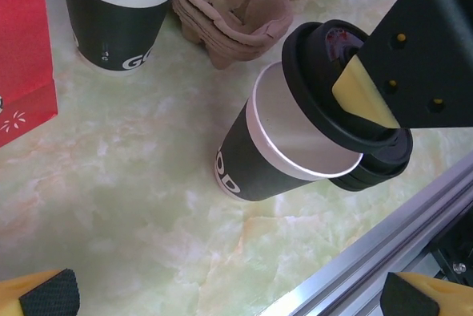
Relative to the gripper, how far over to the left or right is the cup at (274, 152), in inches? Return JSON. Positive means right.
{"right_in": 1.0}
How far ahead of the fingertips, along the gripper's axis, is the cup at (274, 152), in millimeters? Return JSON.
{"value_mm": 101}
